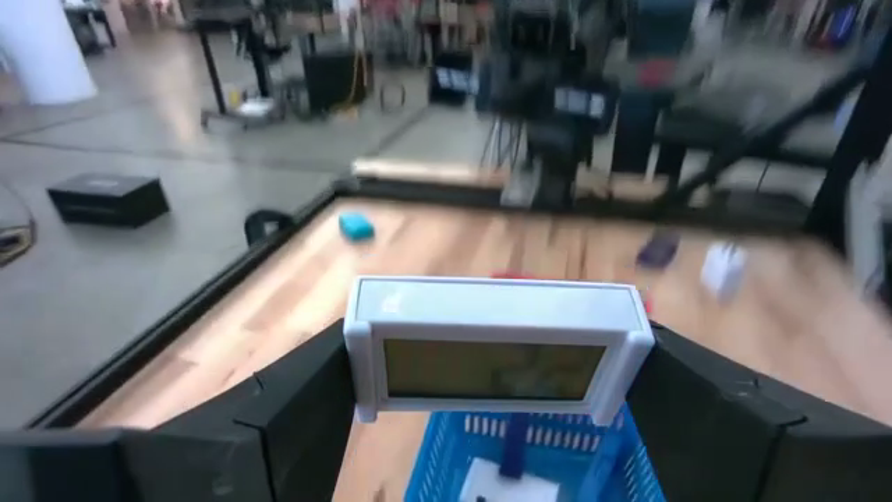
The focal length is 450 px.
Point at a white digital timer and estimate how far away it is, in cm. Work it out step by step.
Location: (466, 343)
Opposite edges: (347, 348), (648, 352)
Span in pixels = √((648 − 347)² + (352 − 348)²) = 301 px
True span ≈ 5.9 cm
Depth = focal length × true span ÷ span in pixels = 450 × 5.9 ÷ 301 = 8.8 cm
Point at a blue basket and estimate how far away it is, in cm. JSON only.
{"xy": [615, 481], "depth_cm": 32.3}
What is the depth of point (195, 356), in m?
0.450
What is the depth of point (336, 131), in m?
3.825
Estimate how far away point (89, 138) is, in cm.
376.8
